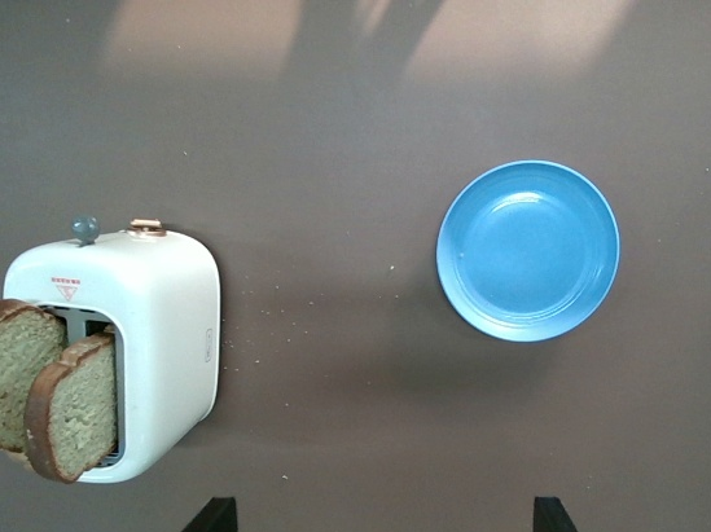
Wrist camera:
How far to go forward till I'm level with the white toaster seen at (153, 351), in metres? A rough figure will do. 0.28m
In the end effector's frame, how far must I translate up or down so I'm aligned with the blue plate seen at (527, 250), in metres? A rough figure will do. Up by 0.10m
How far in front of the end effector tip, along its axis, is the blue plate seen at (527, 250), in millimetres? 411mm
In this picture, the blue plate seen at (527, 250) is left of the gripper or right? Right
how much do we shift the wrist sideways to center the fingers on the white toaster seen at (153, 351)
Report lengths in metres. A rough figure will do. Left by 0.23m
